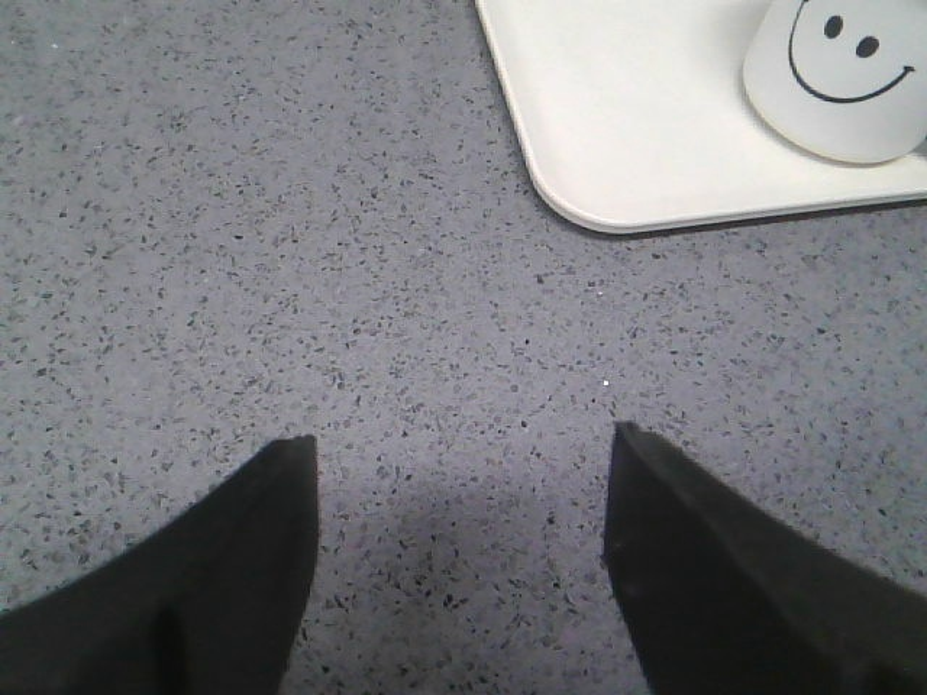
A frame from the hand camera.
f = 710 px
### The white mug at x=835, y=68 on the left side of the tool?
No

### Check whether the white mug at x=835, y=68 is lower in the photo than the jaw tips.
No

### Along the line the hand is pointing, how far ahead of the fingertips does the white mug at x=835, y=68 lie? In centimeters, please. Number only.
19.9

